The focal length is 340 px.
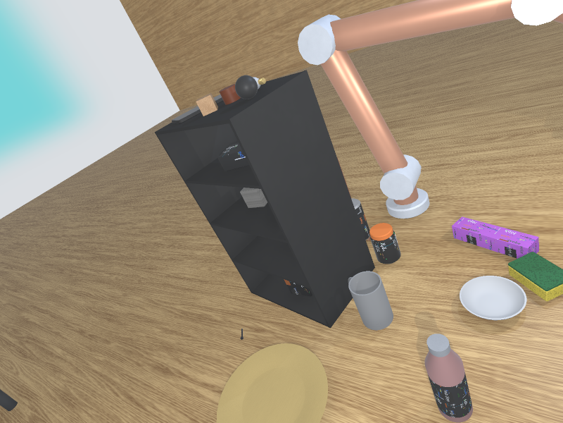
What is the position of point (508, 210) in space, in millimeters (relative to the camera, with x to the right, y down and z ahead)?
(597, -3, 898)

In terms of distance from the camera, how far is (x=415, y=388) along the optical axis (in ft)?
2.041

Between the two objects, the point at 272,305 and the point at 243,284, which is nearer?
the point at 272,305

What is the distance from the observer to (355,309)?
823mm

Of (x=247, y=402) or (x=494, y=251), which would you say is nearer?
(x=247, y=402)

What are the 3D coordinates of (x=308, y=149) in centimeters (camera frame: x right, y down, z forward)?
(5.5, -12.6, 69.7)

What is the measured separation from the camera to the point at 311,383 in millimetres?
700

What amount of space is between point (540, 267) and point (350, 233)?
38.5cm

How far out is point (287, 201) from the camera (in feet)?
2.200

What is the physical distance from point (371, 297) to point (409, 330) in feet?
0.370

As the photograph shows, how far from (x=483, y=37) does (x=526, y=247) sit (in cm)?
219.1

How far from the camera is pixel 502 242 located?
771mm

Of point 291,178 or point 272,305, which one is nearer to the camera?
point 291,178

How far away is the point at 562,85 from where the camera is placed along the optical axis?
1338 millimetres

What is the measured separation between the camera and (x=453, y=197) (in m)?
1.032

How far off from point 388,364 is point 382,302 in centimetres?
12.0

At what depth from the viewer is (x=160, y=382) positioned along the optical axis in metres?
0.875
